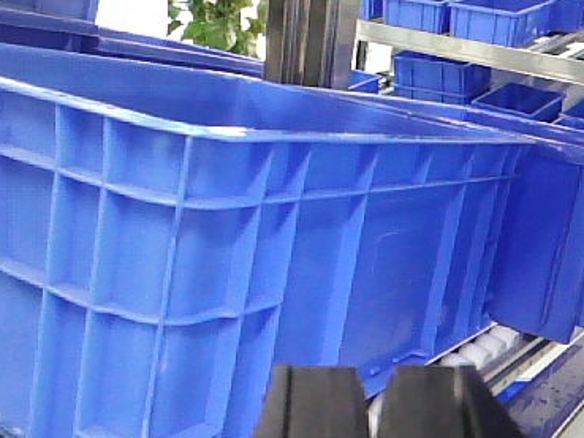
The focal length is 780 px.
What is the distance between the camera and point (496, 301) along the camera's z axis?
66.6 centimetres

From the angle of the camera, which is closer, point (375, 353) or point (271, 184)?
point (271, 184)

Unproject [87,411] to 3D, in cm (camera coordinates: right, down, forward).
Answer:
(-8.3, 7.9, 33.0)

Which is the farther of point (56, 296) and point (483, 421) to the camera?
point (56, 296)

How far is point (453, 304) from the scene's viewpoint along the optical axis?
0.549 m

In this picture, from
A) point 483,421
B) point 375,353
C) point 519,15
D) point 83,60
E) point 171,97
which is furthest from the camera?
point 519,15

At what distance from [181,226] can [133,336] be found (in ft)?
0.165

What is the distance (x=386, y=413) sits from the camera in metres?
0.099

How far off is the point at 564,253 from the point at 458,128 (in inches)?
5.45

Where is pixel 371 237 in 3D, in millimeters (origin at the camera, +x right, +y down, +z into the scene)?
(44, 11, 430)

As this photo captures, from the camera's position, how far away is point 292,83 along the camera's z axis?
981 millimetres

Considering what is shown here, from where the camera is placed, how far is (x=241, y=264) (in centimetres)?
33.4

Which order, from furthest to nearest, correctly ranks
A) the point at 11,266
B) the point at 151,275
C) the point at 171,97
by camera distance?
the point at 171,97 → the point at 11,266 → the point at 151,275

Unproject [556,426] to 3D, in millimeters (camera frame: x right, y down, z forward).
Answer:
(153, 121, 441)

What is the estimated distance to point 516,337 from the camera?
66.0 centimetres

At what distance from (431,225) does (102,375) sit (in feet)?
0.795

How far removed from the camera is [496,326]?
0.667 meters

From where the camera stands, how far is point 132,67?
658 mm

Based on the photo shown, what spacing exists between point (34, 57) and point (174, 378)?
34.4cm

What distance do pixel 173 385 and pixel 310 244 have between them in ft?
0.314

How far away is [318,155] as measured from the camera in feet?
1.173

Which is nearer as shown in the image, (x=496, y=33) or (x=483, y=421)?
(x=483, y=421)

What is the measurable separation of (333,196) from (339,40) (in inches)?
25.06
